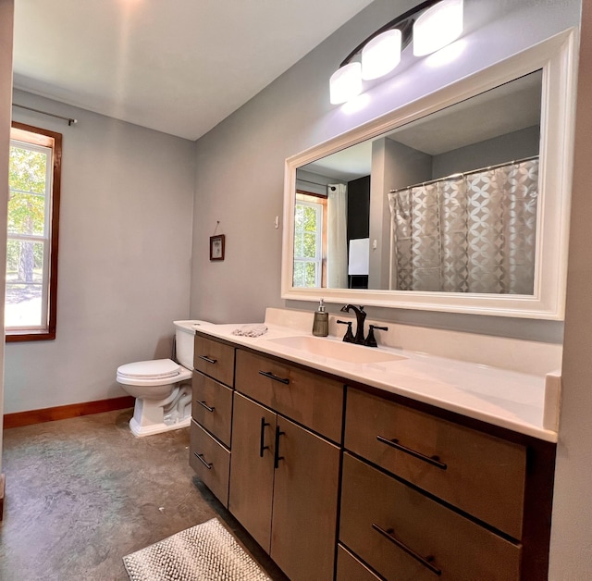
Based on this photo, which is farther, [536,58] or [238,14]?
[238,14]

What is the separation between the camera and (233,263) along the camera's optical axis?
2697mm

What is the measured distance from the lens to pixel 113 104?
2664mm

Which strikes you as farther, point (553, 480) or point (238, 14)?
point (238, 14)

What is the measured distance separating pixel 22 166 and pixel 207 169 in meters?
1.39

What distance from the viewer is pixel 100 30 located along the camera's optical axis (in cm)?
191

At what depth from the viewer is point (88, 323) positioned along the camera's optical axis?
2.81 meters

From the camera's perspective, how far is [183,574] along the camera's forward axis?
131cm

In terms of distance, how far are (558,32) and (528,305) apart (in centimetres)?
84

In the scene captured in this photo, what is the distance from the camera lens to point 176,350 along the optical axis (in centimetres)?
303

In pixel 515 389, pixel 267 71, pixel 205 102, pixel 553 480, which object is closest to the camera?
pixel 553 480

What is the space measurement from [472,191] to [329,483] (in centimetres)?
113

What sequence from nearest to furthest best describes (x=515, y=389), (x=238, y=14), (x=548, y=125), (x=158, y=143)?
(x=515, y=389), (x=548, y=125), (x=238, y=14), (x=158, y=143)

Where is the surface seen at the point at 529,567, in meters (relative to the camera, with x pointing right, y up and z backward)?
(0.44, -0.52, -0.63)

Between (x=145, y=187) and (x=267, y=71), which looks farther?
(x=145, y=187)

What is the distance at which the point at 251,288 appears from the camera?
8.16 feet

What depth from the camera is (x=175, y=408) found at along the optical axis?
8.88 ft

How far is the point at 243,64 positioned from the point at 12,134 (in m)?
1.83

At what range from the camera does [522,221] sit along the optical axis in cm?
111

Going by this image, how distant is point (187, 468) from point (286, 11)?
2615mm

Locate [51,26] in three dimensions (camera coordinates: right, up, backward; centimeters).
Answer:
(-136, 147, -188)

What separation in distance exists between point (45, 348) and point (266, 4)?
2.78m

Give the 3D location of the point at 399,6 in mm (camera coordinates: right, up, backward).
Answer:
(459, 1265, -1502)
